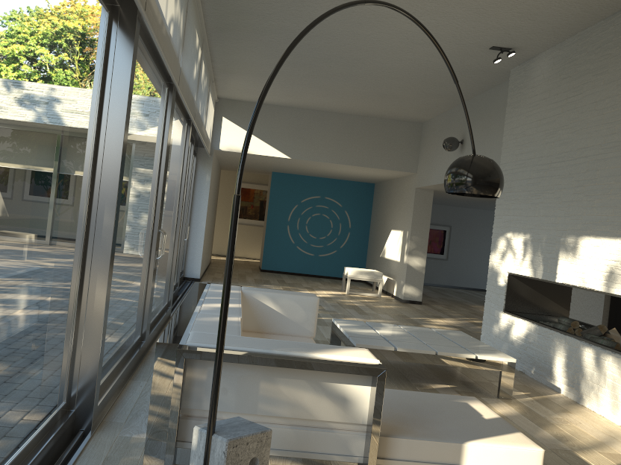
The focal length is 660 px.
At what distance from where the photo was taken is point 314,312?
452 cm

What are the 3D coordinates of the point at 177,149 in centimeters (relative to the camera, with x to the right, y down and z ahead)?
(-126, -79, 622)

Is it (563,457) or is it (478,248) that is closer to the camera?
(563,457)

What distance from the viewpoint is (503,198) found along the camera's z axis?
7067mm

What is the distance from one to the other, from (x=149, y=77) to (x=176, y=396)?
2353 mm

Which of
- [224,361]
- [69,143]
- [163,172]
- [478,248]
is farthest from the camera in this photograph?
[478,248]

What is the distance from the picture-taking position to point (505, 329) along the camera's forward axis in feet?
21.8

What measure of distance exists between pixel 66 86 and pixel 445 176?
1.78 meters

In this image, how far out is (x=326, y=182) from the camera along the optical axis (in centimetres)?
1451

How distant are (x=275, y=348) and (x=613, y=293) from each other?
331cm

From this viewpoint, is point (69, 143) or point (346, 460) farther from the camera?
point (69, 143)

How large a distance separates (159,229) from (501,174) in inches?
111

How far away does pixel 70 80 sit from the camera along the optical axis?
2.62m

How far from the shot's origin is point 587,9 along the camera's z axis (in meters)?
5.22

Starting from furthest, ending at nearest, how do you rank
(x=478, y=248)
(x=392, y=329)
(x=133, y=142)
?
(x=478, y=248)
(x=392, y=329)
(x=133, y=142)

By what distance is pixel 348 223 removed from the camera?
14.6 meters

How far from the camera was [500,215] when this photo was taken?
7094 millimetres

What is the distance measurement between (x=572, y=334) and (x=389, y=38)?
3226 mm

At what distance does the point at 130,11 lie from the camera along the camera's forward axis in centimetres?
320

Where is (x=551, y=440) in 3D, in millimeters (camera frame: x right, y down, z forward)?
(1457, 1259, 4097)

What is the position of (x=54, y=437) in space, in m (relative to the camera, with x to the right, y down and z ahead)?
(-1.12, 0.89, 2.85)

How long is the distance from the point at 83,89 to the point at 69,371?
1344 millimetres

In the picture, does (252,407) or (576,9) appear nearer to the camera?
(252,407)
